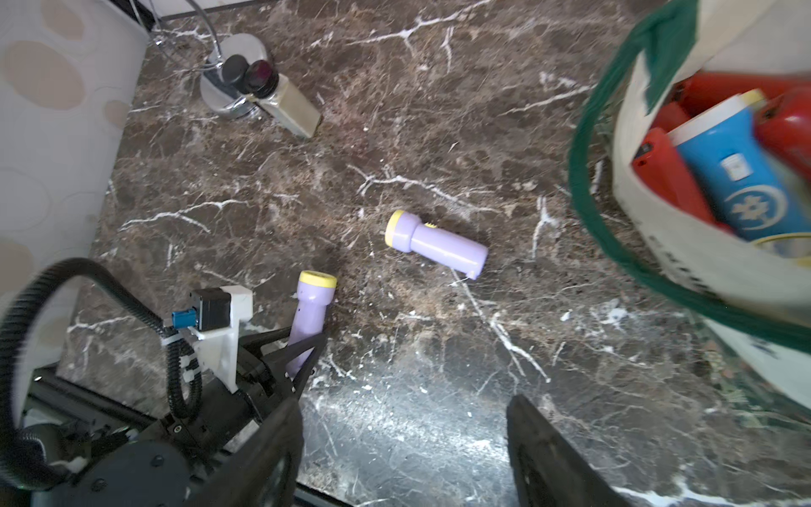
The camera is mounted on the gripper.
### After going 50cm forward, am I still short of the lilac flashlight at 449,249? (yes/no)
no

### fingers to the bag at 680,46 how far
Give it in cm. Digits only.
20.3

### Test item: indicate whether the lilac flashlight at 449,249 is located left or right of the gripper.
right

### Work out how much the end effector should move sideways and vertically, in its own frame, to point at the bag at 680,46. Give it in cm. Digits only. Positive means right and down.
(13.4, -11.0)

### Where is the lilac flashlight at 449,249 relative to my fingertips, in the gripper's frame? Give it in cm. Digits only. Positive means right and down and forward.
(5.0, 5.5, 23.1)

